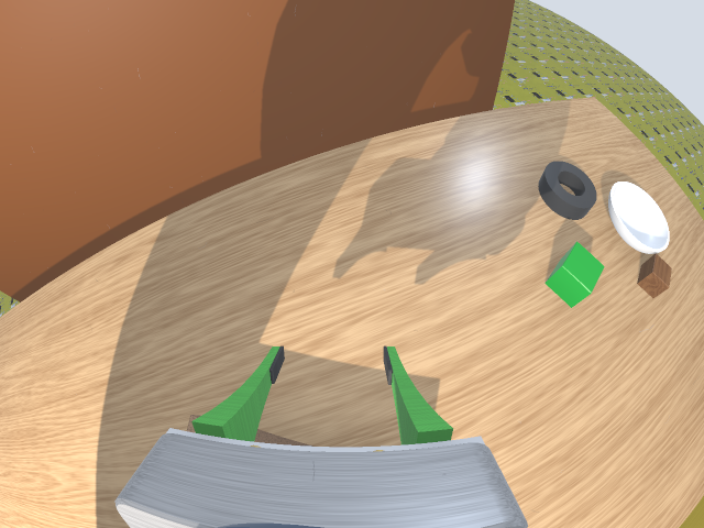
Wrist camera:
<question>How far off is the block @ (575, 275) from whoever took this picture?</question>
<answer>Roughly 7.2 inches.</answer>
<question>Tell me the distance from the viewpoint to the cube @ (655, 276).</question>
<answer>Roughly 7.0 inches.</answer>
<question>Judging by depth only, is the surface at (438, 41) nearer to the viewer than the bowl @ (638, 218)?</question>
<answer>No.</answer>
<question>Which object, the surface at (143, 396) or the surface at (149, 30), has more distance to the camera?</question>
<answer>The surface at (149, 30).</answer>
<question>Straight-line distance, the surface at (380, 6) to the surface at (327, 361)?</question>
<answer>Roughly 20.0 inches.</answer>
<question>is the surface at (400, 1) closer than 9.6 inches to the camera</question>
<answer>No.</answer>
